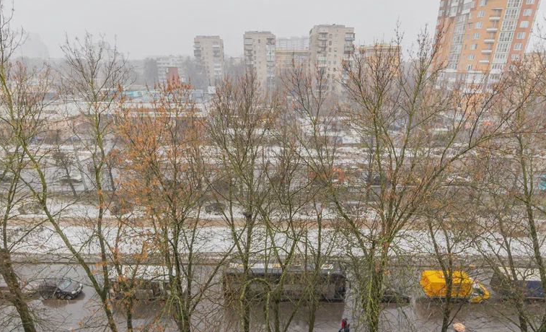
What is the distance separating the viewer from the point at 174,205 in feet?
23.0

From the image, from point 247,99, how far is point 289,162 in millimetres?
1750

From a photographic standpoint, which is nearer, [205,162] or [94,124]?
[94,124]

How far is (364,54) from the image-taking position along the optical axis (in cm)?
710

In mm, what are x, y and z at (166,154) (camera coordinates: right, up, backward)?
(-2426, 241, -7802)

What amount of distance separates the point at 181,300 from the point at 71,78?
611cm

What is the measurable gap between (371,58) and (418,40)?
949mm

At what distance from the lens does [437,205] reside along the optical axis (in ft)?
24.9

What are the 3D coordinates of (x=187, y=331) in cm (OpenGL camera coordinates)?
(-199, -387, -770)

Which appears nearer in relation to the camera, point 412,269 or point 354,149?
point 412,269

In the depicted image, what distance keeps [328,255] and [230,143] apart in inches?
159

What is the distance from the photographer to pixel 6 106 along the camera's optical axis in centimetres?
786

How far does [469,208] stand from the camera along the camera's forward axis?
8928 millimetres

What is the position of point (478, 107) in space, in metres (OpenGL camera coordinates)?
(4.89, 1.39, -8.04)

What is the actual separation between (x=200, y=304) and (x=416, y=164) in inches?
418

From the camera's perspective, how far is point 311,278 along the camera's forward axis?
26.3ft

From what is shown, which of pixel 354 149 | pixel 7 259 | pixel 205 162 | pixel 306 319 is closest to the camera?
pixel 7 259

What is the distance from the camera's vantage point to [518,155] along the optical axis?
7504 mm

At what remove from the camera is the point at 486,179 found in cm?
842

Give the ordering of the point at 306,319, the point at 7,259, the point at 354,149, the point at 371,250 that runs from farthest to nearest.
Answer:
1. the point at 354,149
2. the point at 306,319
3. the point at 7,259
4. the point at 371,250

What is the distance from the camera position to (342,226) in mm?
7957

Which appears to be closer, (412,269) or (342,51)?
(412,269)

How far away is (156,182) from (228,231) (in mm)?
10937
